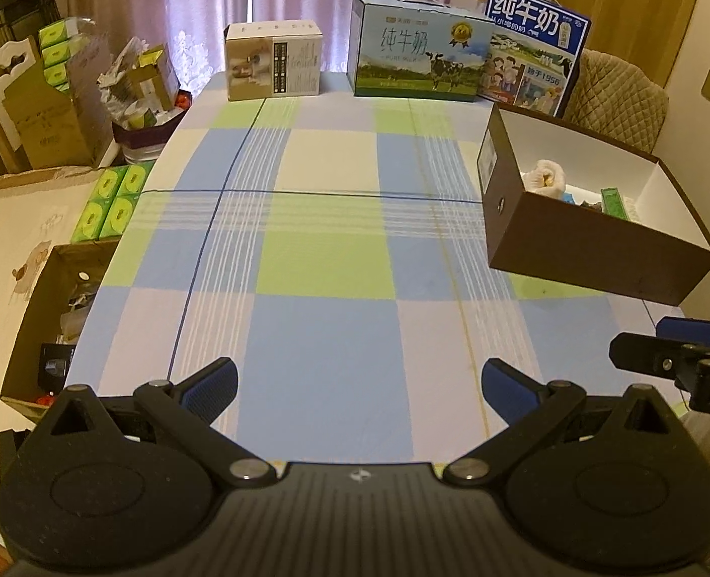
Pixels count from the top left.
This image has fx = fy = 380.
<question>How far into the scene is the spot at pixel 327,348, counting from the camera?</question>
<answer>About 350mm from the camera.</answer>
<question>Estimate the distance between the camera and the spot at pixel 218,206.</question>
<answer>About 459mm from the camera.</answer>
<question>how far is it the spot at pixel 218,206 to the spot at pixel 372,310</question>
<answer>Around 246mm.</answer>
